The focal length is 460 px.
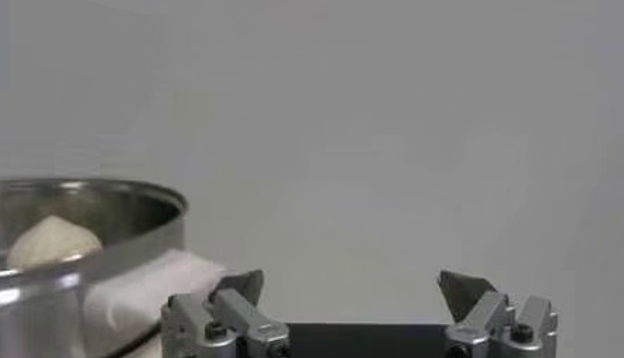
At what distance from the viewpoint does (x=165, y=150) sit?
0.653 metres

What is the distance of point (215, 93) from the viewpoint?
610 mm

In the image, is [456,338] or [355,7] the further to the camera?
[355,7]

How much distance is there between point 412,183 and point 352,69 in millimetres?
153

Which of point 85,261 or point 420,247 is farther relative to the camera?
point 420,247

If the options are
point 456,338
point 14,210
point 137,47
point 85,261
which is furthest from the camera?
point 137,47

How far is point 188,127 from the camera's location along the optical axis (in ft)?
2.080

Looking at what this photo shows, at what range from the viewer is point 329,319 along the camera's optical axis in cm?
60.9

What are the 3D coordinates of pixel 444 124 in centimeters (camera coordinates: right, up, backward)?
(15.0, 6.2, -51.9)

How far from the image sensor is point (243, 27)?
57.9cm

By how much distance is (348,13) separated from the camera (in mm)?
532

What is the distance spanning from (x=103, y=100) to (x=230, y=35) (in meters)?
0.225

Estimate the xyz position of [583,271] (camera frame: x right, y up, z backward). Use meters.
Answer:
(0.302, -0.103, -0.500)

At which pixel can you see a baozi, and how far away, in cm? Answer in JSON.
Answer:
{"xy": [51, 241], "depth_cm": 40.5}

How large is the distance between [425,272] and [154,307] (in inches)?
14.55

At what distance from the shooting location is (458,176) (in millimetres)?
524

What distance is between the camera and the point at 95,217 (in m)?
0.488

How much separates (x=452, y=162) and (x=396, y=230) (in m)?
0.106
